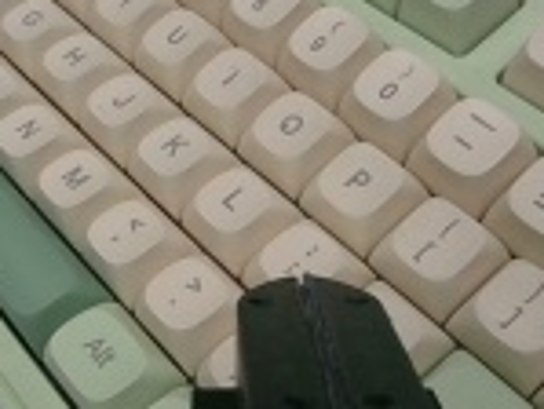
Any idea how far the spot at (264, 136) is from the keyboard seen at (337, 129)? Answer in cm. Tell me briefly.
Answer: Taking depth into account, the spot at (264, 136) and the keyboard seen at (337, 129) are 1.4cm apart.
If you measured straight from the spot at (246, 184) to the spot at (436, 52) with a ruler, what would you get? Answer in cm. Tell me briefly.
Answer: The Euclidean distance from the spot at (246, 184) to the spot at (436, 52) measures 5.0cm.
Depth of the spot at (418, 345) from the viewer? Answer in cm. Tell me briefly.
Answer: The spot at (418, 345) appears at a camera distance of 12.9cm.
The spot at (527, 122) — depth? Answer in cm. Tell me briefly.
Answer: The depth of the spot at (527, 122) is 15.4cm.
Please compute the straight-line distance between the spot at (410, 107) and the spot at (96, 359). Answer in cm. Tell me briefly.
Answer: Measured in 3D, the distance from the spot at (410, 107) to the spot at (96, 359) is 7.4cm.
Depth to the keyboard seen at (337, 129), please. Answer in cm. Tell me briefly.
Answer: The keyboard seen at (337, 129) lies at roughly 15.7cm from the camera.
